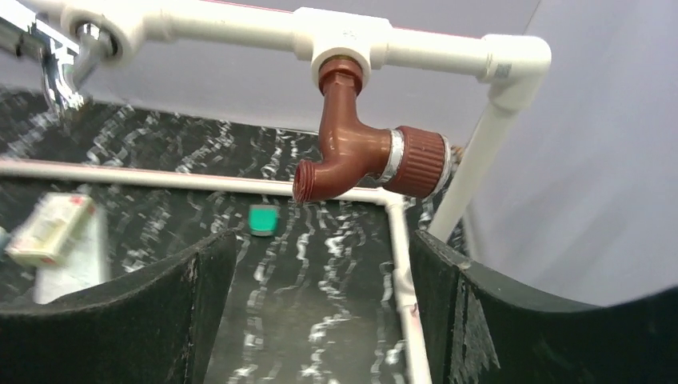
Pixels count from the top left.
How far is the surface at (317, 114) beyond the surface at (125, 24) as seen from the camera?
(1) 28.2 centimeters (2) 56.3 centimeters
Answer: 2
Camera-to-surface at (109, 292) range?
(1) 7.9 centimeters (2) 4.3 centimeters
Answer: 1
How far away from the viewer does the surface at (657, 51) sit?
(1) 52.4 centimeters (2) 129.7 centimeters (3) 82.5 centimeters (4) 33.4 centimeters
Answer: 4
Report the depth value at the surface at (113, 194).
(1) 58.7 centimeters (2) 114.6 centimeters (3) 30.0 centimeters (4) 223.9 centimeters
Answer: 1
